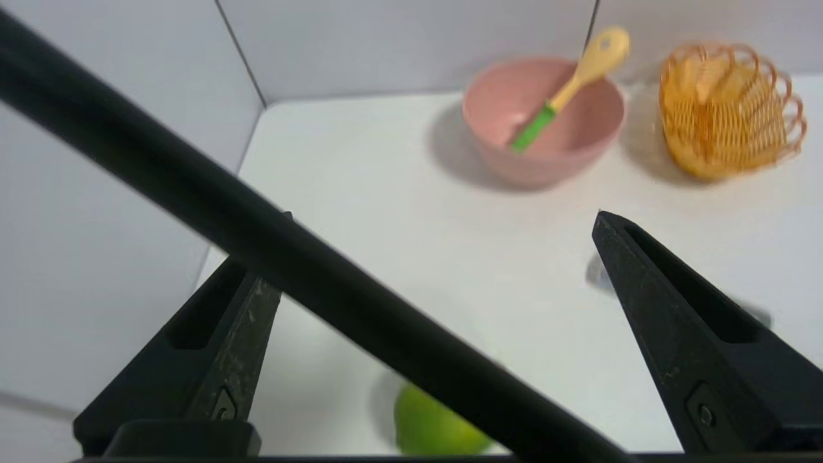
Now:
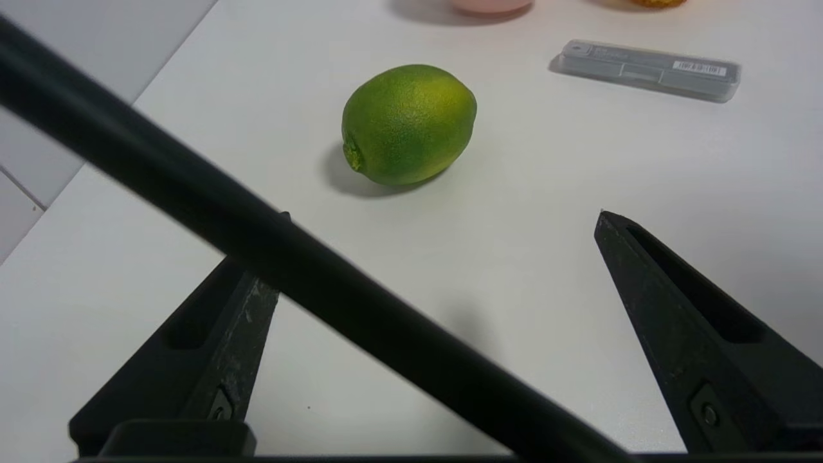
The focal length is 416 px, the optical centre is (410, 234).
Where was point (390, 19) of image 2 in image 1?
[430, 173]
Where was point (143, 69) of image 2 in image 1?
[201, 244]
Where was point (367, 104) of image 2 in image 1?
[418, 430]
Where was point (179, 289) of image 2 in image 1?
out of view
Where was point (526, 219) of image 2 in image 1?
out of view
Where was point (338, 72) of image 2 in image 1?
[381, 260]
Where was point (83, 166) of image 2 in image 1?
hidden
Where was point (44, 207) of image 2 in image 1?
hidden
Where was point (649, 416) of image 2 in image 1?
out of view
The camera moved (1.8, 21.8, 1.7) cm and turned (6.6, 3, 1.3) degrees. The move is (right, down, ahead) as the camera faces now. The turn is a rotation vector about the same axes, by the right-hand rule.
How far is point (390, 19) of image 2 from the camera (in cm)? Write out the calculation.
Match in image 1: (430, 173)
Lens distortion: small
With the camera's turn undone = (430, 173) rotated by (-6.6, -3, -1.3) degrees = (407, 221)
Shift in y = 221 − 19 = 202 px
Pixels from centre = 221 − 234 = -13 px
Depth = (focal length × move down − pixels from centre × move ahead) / shift = (416 × 21.8 − (-13) × 1.7) / 202 = (9068.8 − (-22.1)) / 202 = 9090.9 / 202 = 45.0 cm
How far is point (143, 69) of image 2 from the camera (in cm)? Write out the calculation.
Match in image 1: (201, 244)
Lens distortion: small
With the camera's turn undone = (201, 244) rotated by (-6.6, -3, -1.3) degrees = (171, 298)
Shift in y = 298 − 69 = 229 px
Pixels from centre = 298 − 234 = 64 px
Depth = (focal length × move down − pixels from centre × move ahead) / shift = (416 × 21.8 − 64 × 1.7) / 229 = (9068.8 − 108.8) / 229 = 8960 / 229 = 39.1 cm
